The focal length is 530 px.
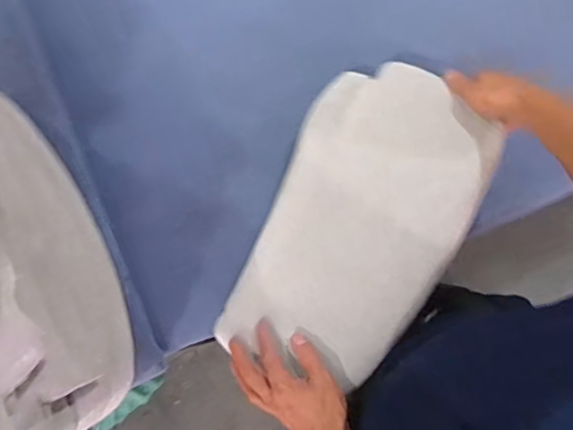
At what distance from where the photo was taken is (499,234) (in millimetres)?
1498

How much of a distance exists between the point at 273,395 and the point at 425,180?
314 mm

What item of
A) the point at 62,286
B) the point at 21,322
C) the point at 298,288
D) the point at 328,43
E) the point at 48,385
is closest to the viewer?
the point at 21,322

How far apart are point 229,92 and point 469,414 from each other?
2.005 ft

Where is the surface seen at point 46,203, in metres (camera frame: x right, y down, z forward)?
(-0.267, -0.013, 0.608)

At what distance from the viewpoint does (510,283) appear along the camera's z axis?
152.1cm

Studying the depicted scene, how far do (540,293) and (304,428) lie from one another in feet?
3.622

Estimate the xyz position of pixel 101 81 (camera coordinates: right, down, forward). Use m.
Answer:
(-0.281, -0.203, 0.827)

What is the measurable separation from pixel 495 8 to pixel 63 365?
2.996 feet

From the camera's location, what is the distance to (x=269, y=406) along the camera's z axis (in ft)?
2.019

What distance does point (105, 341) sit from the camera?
58.7cm

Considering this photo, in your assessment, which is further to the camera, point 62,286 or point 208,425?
point 208,425

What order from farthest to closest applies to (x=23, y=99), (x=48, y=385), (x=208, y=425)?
(x=208, y=425) > (x=23, y=99) > (x=48, y=385)

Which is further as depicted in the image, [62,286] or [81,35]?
[81,35]

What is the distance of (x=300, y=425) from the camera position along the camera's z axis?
591mm

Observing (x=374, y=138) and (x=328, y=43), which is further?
(x=328, y=43)

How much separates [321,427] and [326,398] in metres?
0.031

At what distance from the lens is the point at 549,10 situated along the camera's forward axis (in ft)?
3.200

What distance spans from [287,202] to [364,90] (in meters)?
0.187

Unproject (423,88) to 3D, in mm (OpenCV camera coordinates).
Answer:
(183, -169, 700)

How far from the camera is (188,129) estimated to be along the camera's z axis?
2.819 feet

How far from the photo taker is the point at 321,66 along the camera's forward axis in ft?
2.965

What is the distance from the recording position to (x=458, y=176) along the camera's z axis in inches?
25.14
